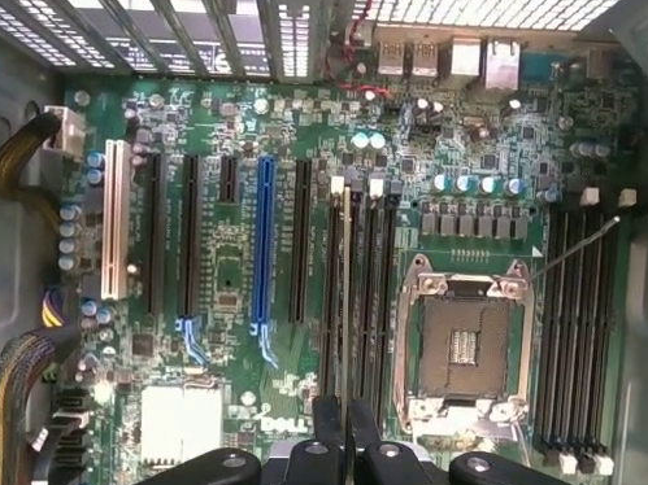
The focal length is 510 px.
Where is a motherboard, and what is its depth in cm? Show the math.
Position in the image: (277, 245)
Endpoints: (61, 276), (624, 271)
Size in pixels = sqrt((624 - 61)**2 + (276 - 271)**2) = 563 px
Real size ~ 31.7 cm
Depth = focal length * real size / size in pixels = 510 * 31.7 / 563 = 28.7 cm
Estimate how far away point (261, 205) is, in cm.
27.6
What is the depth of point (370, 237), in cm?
28.2
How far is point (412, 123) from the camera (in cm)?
28.2
